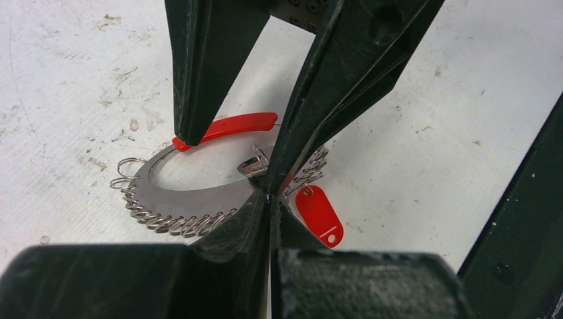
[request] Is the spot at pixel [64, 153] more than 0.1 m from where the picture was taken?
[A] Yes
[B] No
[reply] A
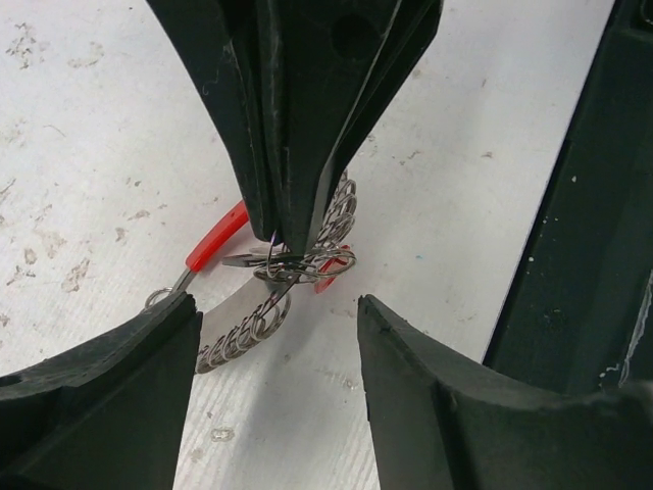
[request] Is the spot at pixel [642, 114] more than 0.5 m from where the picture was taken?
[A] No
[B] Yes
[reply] A
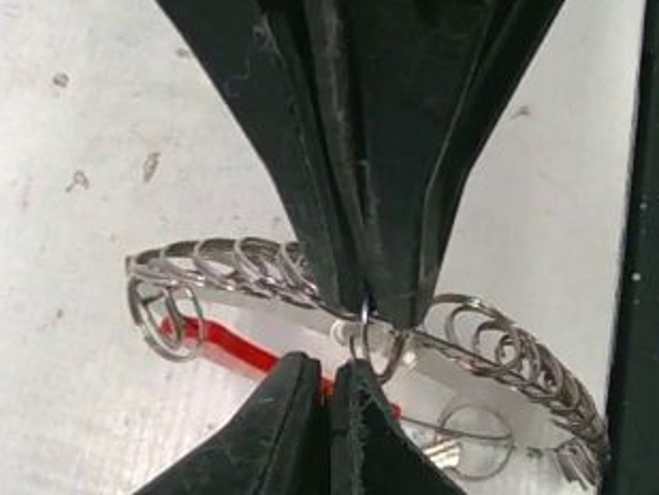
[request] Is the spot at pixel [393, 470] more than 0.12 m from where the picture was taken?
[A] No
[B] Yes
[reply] A
